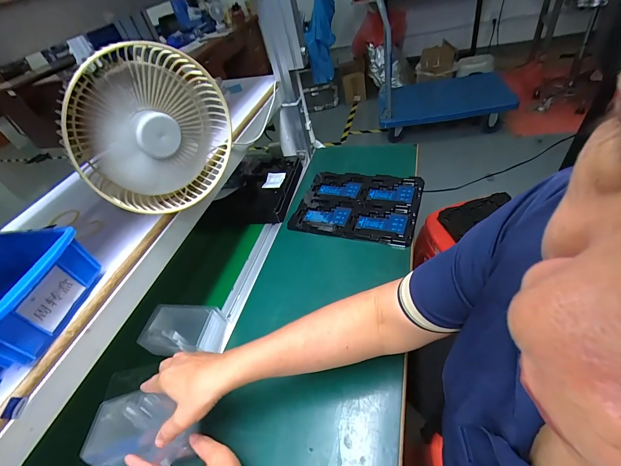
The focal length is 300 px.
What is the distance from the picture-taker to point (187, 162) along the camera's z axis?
448 millimetres

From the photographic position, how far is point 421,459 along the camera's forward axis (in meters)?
0.620

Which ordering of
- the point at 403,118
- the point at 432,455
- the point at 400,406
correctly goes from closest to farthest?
1. the point at 400,406
2. the point at 432,455
3. the point at 403,118

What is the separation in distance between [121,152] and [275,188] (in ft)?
1.372

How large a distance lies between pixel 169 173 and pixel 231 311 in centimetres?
28.9

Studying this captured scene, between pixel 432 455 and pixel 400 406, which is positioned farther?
pixel 432 455

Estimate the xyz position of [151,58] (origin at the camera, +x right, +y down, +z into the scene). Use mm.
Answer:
(-192, -211, 362)

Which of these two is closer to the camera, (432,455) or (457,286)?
(457,286)

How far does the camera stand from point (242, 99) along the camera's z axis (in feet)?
2.543

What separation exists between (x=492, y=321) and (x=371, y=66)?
7.087 feet

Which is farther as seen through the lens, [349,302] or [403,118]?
[403,118]

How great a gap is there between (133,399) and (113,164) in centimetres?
32.3

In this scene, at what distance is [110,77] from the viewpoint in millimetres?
344

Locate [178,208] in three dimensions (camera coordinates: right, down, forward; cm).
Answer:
(-18.3, -3.4, 41.7)

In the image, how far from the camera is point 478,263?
0.271 metres

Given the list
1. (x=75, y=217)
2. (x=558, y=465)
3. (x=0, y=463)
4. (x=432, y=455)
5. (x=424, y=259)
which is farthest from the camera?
(x=424, y=259)

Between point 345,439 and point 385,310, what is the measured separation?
17.8 centimetres

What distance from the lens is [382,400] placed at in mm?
414

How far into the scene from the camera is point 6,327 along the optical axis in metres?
0.266

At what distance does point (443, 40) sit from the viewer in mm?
1841

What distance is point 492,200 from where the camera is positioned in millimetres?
914

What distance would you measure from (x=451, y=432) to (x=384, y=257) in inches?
14.39

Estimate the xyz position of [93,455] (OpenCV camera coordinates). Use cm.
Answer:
(-27.4, 28.0, 37.8)
